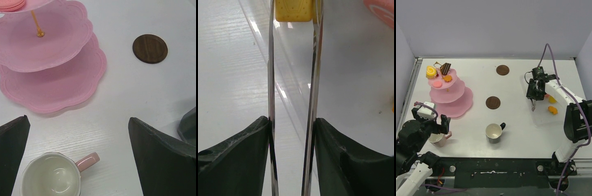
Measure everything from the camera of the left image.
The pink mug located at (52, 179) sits 0.223 metres from the gripper's fingertips.
